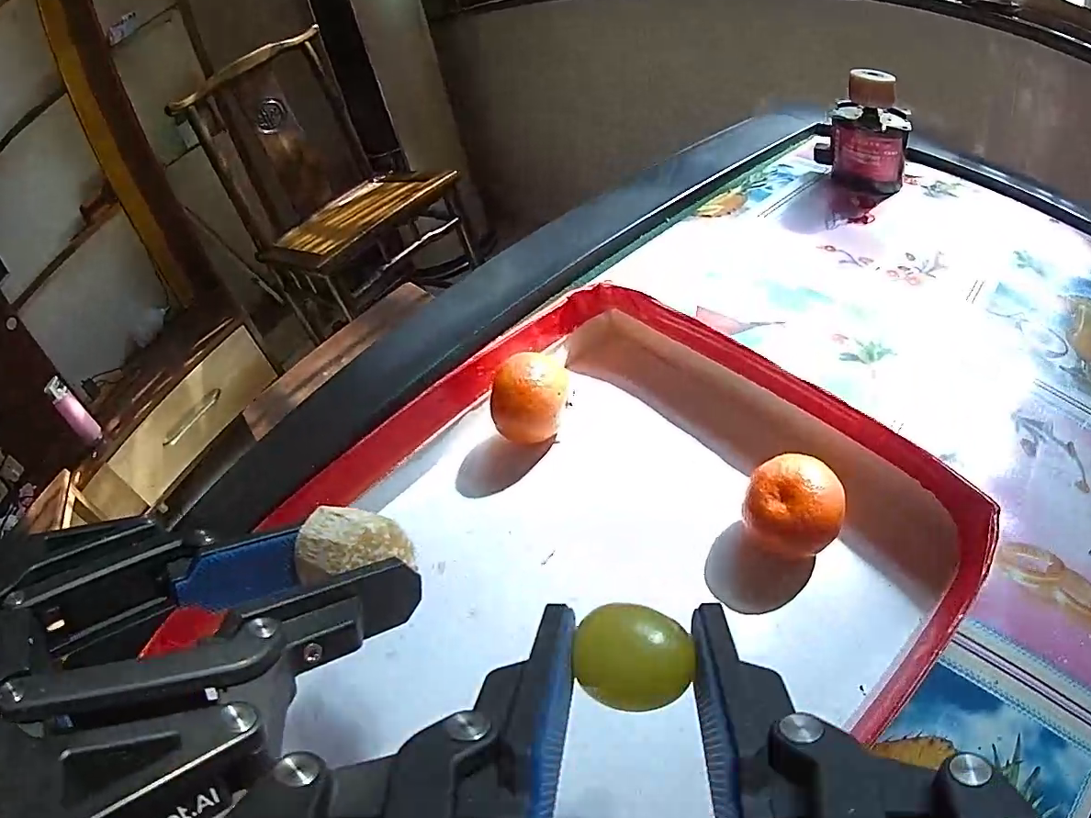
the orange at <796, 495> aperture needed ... 3 centimetres.
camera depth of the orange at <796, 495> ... 17 centimetres.
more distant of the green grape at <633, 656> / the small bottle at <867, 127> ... The small bottle.
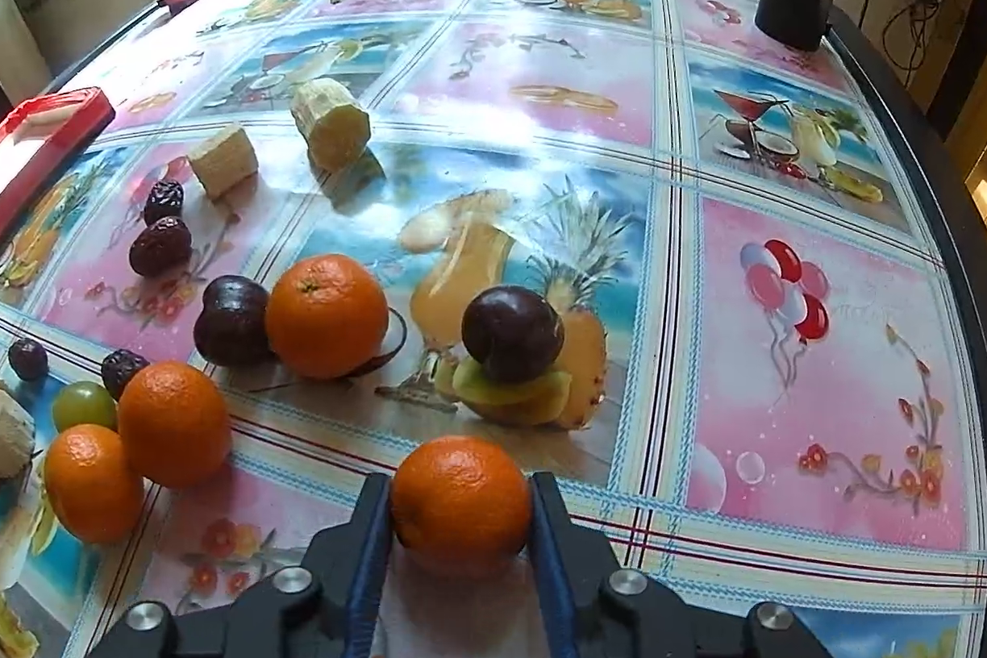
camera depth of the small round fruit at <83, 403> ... 14 centimetres.
